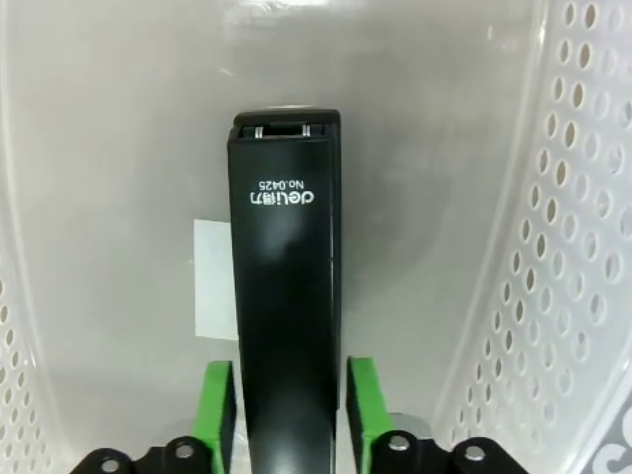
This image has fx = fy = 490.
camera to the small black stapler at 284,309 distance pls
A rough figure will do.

The camera is 13 centimeters from the small black stapler at 284,309.

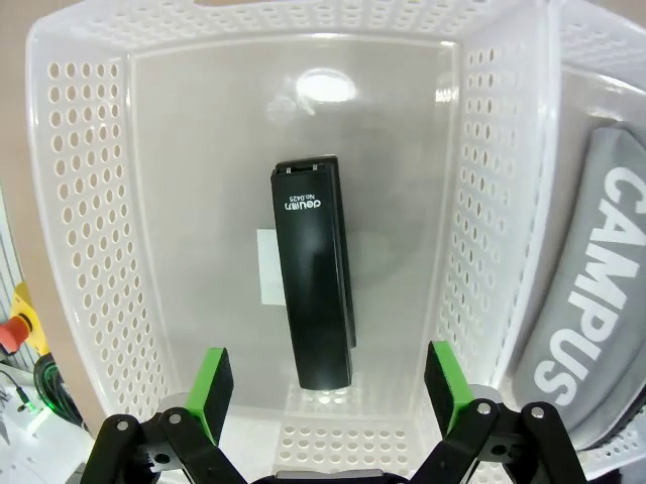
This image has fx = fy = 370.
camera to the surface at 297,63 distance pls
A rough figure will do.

The camera is 17 centimeters from the surface at 297,63.

